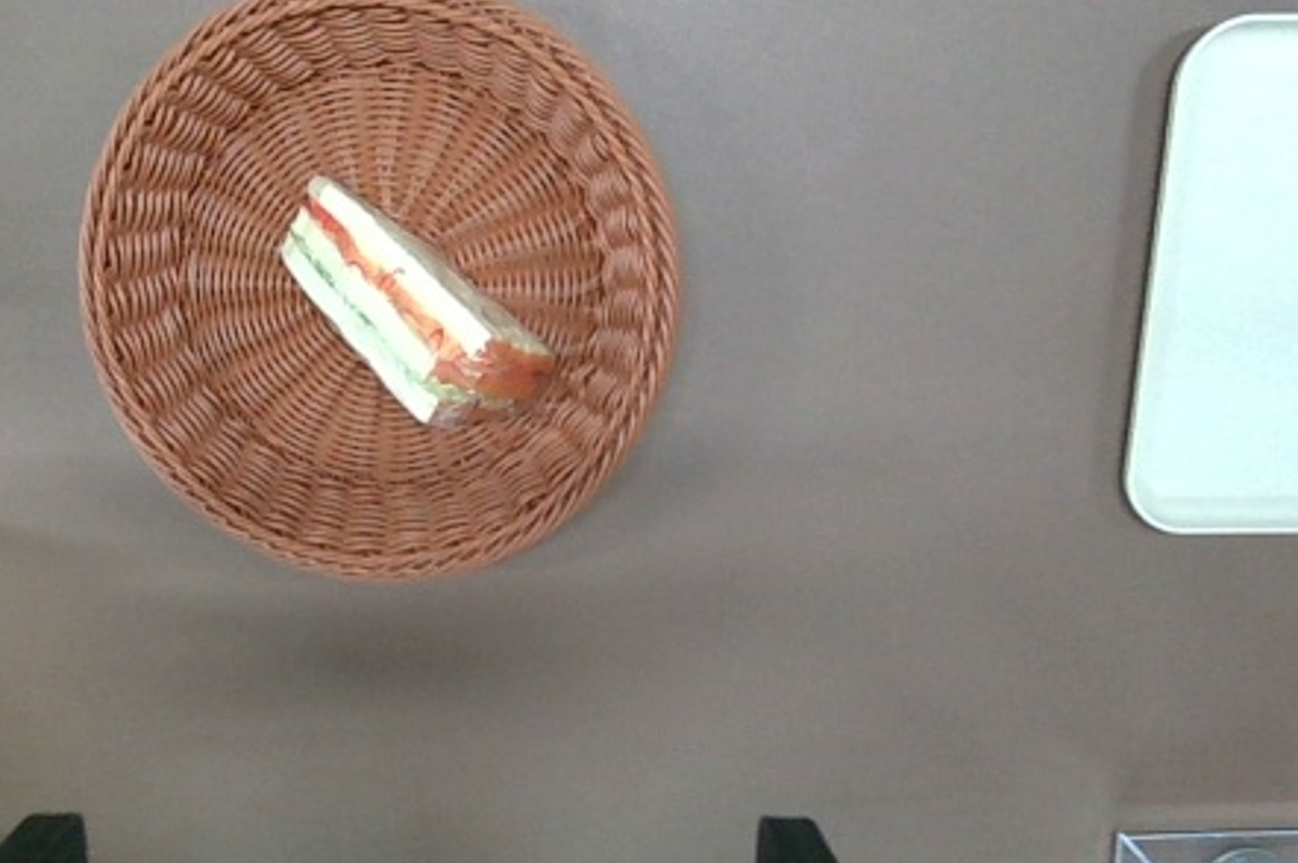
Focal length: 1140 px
Is a gripper opening of 600 mm wide enough to fit around the round reddish-brown basket at x=183, y=341?

Yes

I need the round reddish-brown basket at x=183, y=341 at the sandwich at x=415, y=303. Do I move it left or right in the picture?

Right

